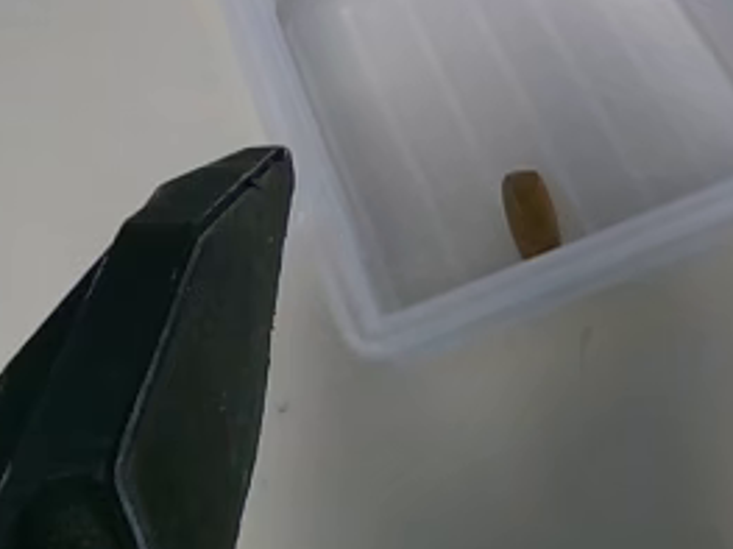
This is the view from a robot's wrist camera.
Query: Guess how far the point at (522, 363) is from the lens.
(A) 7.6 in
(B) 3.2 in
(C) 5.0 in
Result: (A) 7.6 in
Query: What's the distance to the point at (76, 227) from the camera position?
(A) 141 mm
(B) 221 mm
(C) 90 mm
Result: (B) 221 mm
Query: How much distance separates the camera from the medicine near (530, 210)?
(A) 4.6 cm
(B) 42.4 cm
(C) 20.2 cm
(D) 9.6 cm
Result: (C) 20.2 cm
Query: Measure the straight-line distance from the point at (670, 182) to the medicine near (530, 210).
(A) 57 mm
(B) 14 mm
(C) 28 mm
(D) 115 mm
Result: (C) 28 mm
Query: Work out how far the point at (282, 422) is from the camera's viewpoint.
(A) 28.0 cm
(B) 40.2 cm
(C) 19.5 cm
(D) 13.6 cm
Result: (C) 19.5 cm
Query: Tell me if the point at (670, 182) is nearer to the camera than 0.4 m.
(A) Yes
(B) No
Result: (A) Yes
